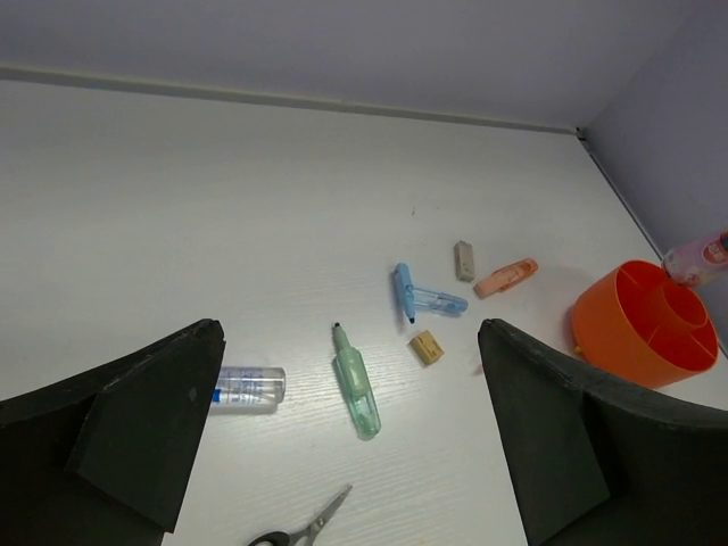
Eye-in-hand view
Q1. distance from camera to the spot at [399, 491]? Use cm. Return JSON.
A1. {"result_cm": 39.6}

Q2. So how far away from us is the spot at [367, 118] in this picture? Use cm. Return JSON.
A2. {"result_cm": 66.7}

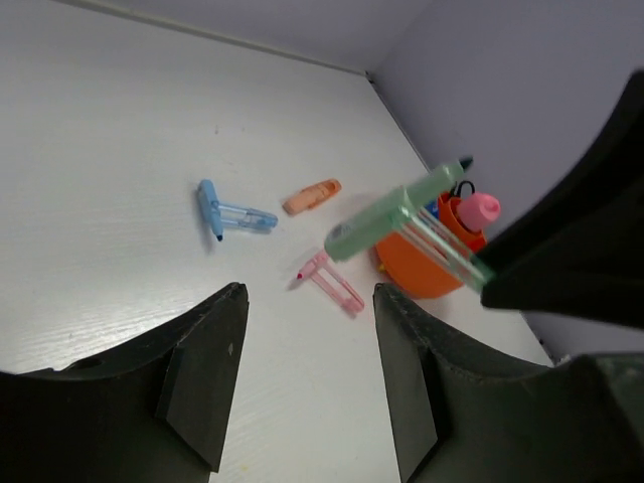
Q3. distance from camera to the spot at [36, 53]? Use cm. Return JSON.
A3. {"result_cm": 40.6}

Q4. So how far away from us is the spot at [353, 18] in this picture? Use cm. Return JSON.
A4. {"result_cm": 75.6}

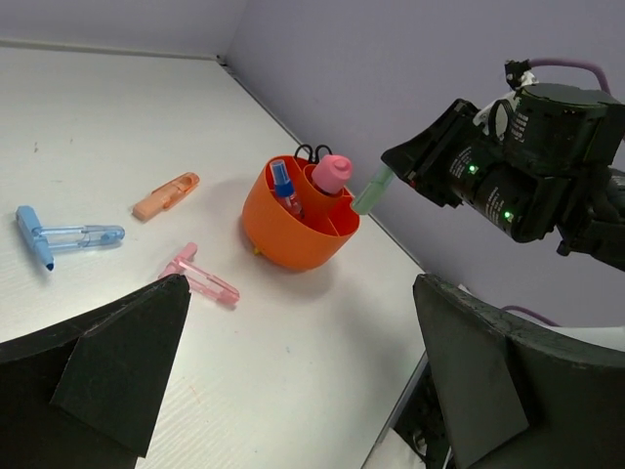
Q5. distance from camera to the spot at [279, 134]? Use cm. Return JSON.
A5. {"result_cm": 76.2}

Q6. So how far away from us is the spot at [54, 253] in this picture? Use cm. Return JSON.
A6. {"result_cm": 36.6}

